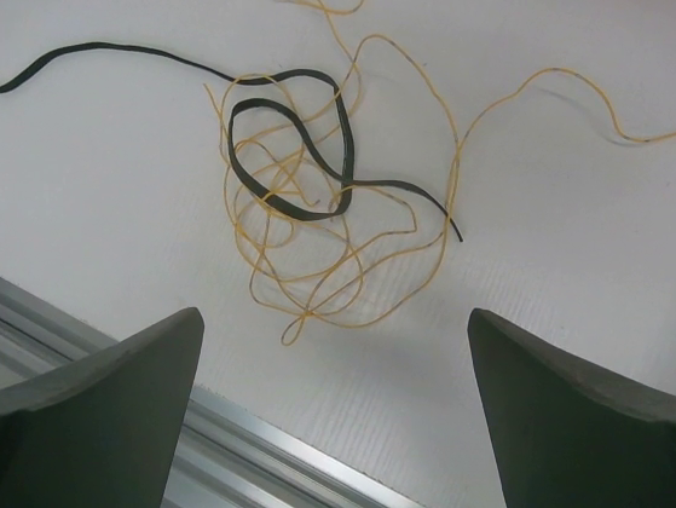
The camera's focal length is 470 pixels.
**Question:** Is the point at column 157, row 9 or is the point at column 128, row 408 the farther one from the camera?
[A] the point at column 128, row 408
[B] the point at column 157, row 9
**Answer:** [B]

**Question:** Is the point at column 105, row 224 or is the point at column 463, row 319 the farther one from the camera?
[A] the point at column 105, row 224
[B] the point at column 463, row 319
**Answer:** [A]

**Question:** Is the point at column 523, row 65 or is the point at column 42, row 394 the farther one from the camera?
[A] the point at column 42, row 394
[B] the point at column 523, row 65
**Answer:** [B]

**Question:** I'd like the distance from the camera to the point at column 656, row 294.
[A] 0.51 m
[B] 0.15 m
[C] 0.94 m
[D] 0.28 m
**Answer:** [D]

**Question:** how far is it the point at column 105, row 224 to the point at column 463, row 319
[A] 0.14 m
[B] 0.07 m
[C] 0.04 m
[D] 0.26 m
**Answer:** [D]

